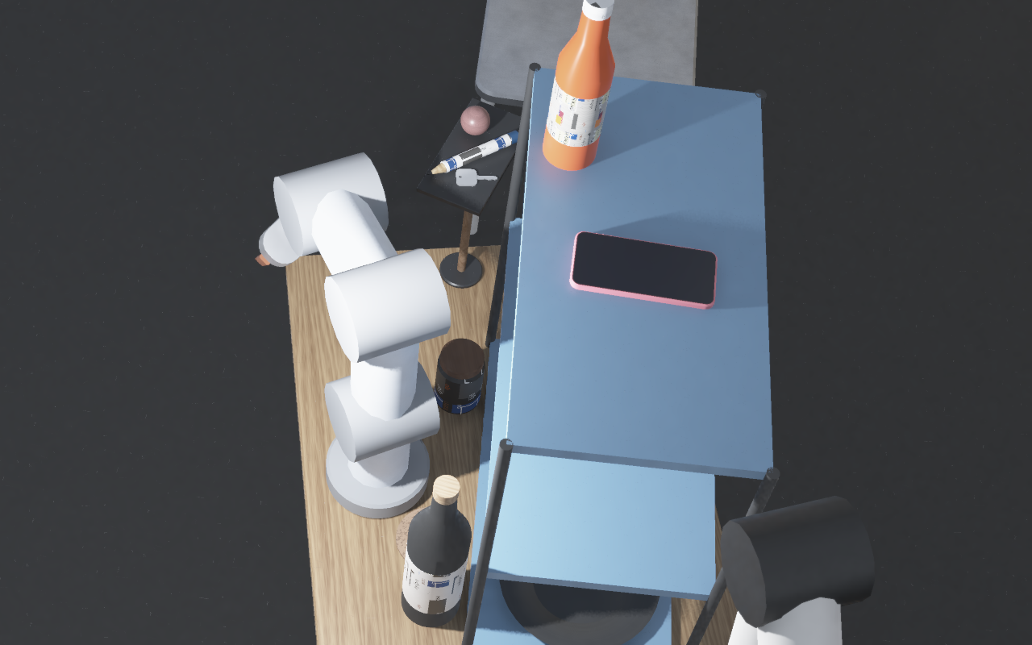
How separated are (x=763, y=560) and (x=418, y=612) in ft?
2.514

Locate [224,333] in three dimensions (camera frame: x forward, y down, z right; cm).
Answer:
(339.3, 2.3, -60.4)

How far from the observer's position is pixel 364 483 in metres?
2.151

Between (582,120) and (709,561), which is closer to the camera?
(582,120)

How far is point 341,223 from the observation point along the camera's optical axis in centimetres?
196.3

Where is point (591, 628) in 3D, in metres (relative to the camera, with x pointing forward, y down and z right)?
(2.086, 0.390, 0.096)

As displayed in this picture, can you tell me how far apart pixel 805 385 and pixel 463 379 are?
144.4 centimetres

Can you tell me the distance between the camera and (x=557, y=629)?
6.814 feet

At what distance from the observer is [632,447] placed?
1.603m

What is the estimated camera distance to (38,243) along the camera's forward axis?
3.474 m

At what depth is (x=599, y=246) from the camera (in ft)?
5.679

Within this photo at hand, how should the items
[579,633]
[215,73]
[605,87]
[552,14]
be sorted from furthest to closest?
1. [215,73]
2. [552,14]
3. [579,633]
4. [605,87]

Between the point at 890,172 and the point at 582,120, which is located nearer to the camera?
the point at 582,120

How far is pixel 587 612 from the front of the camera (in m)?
2.102

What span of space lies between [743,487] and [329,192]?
5.084ft

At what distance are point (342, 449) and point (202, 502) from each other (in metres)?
1.161

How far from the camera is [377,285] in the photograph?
184.4cm
